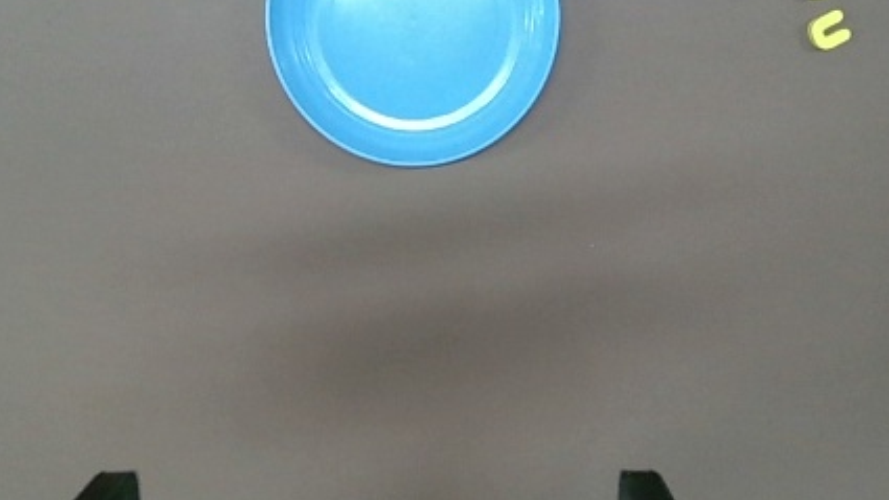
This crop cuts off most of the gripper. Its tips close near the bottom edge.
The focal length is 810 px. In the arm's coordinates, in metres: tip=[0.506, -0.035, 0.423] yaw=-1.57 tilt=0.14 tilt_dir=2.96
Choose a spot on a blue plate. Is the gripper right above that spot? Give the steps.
Blue plate: pixel (413, 19)
Going straight down, the gripper lands at: (433, 138)
Offset right in the image ~ -0.014 m
Offset up in the image ~ 0.082 m
Image right, in the arm's axes = (cos(yaw), sin(yaw)) = (cos(-1.57), sin(-1.57)) = (0.001, -1.000)
Image up, in the arm's axes = (-sin(yaw), cos(yaw)) = (1.000, 0.001)
Move = offset right * image right + offset up * image up = -0.014 * (0.001, -1.000) + 0.082 * (1.000, 0.001) = (0.082, 0.014) m
New position = tip + move = (0.506, -0.035) + (0.082, 0.014) = (0.588, -0.021) m
Length of the move = sqrt(0.082**2 + 0.014**2) = 0.083 m
Lined up (within 0.02 m)? 0.083 >= 0.02, so no
